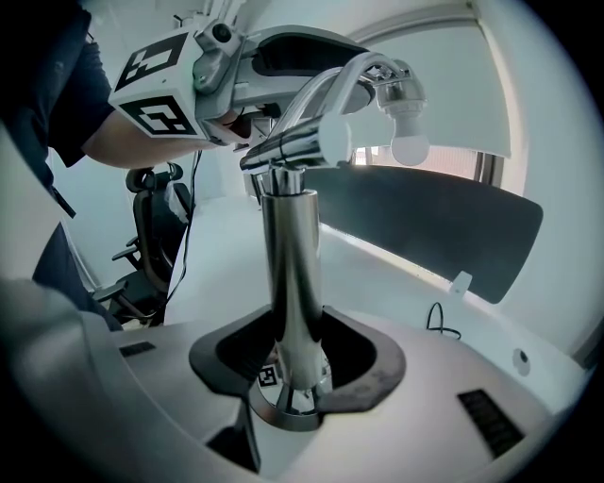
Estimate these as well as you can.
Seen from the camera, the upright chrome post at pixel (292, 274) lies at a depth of 0.070 m.
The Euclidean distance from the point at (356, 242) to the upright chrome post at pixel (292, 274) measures 0.495 m.
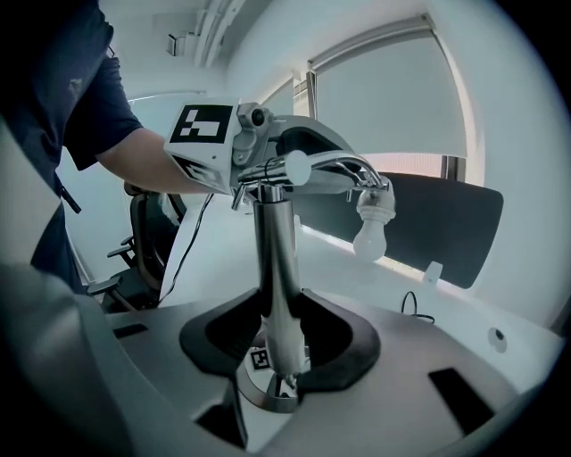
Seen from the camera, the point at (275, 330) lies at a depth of 0.091 m.
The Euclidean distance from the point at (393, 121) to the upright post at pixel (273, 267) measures 0.720 m.
